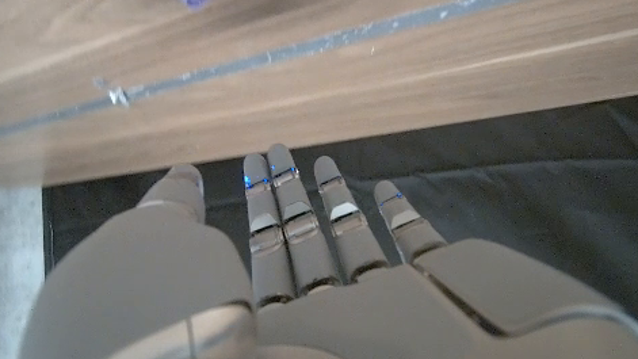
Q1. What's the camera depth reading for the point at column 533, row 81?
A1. 41.5 centimetres

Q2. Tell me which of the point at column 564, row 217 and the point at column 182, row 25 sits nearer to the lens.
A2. The point at column 182, row 25

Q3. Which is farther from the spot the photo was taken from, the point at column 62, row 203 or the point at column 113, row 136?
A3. The point at column 62, row 203

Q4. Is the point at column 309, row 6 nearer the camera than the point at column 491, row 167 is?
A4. Yep

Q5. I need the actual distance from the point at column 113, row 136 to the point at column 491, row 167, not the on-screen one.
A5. 57.5 centimetres

